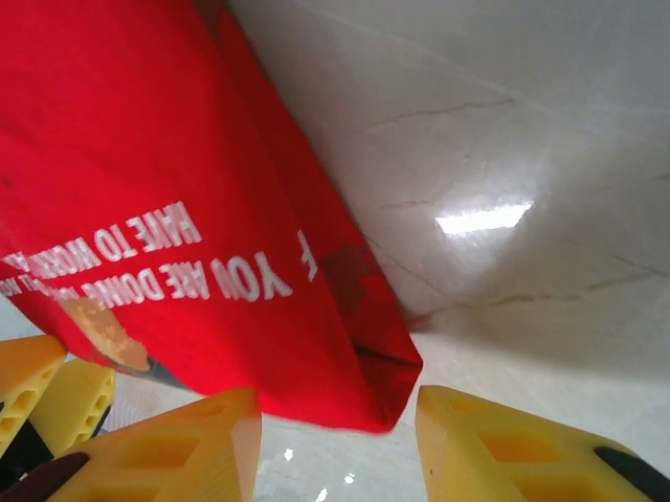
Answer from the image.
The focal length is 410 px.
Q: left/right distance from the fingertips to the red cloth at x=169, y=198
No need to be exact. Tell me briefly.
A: Laterally, the red cloth at x=169, y=198 lies away from the gripper tips by 3 cm left.
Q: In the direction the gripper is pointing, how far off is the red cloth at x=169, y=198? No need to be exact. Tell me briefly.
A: The gripper's remaining advance to be level with the red cloth at x=169, y=198 is 1 cm.
